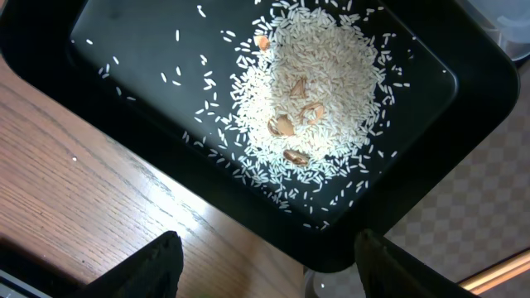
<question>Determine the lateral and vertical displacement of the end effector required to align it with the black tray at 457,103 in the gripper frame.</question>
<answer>14.3cm to the right / 1.6cm up</answer>
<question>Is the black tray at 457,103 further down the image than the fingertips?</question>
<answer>No</answer>
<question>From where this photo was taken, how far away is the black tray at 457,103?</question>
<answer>About 20.0cm</answer>
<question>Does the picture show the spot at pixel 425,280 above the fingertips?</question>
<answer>No</answer>
